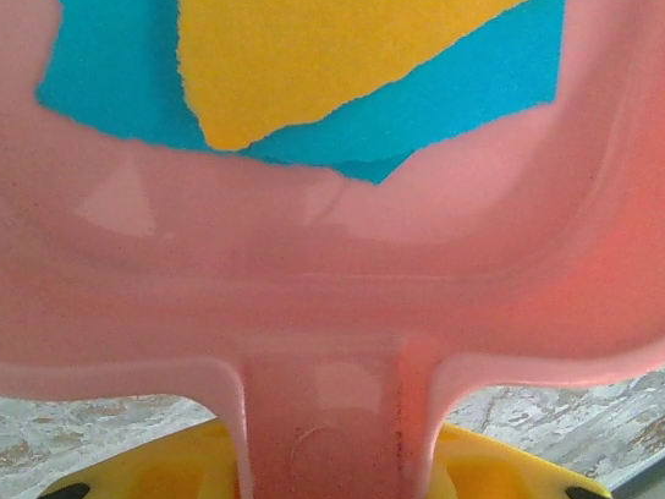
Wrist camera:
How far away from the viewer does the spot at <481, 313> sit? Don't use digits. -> eight centimetres
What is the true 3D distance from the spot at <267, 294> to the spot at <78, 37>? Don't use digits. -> five centimetres
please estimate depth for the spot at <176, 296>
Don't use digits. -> eight centimetres
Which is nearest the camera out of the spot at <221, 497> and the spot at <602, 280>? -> the spot at <221, 497>
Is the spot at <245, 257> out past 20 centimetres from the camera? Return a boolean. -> false
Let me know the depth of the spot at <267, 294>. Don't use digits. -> nine centimetres
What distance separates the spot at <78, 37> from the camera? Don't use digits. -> eight centimetres
